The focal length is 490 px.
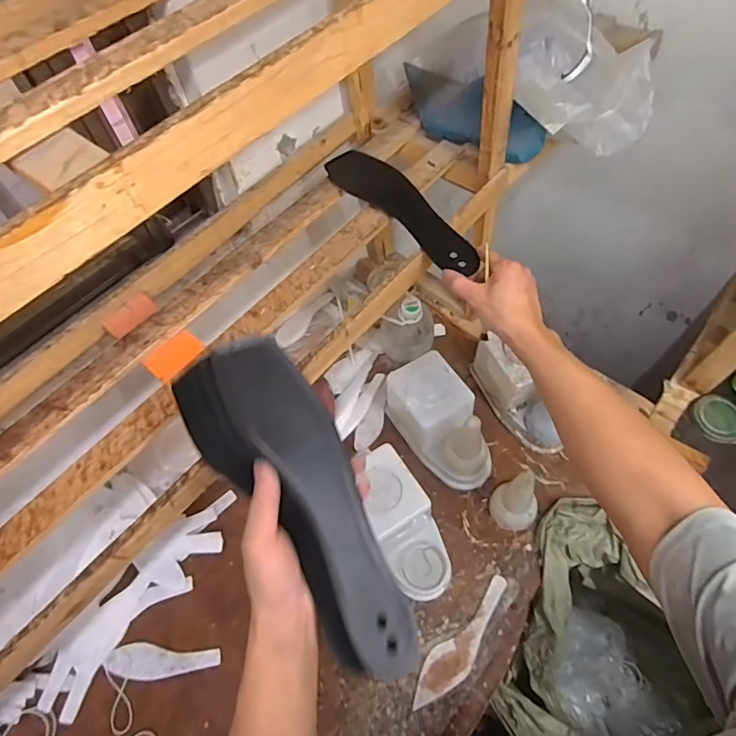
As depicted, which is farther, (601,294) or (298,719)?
(601,294)

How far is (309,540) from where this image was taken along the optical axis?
38.0cm

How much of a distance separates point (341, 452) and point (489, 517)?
0.449 m

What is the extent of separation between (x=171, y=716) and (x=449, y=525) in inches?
18.35

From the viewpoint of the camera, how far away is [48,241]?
0.266m

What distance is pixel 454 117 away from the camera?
2.275 feet

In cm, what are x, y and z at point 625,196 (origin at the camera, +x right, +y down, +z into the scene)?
(53.0, -35.3, 101.8)

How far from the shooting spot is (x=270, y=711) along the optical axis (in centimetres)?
37.0

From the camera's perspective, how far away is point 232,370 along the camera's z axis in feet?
1.334

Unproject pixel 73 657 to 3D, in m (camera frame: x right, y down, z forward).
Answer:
(-0.425, 0.417, 0.713)

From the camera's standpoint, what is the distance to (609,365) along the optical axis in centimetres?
136.9

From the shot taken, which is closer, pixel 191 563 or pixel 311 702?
pixel 311 702

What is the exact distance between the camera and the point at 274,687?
372 millimetres

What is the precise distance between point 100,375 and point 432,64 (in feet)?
2.133

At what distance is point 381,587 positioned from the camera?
1.233 ft

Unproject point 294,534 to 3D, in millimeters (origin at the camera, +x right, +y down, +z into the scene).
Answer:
(-56, 129, 382)

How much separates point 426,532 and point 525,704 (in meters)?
0.384

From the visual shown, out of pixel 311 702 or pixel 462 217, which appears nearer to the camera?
pixel 311 702

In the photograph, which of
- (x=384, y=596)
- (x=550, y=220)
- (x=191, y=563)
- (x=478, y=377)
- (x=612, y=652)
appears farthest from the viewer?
(x=550, y=220)

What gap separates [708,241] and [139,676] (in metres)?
1.270

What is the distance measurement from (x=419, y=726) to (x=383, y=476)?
32.2cm

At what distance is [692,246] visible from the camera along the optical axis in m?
1.032

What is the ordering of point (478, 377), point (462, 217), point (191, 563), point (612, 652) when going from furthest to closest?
point (612, 652) → point (478, 377) → point (191, 563) → point (462, 217)
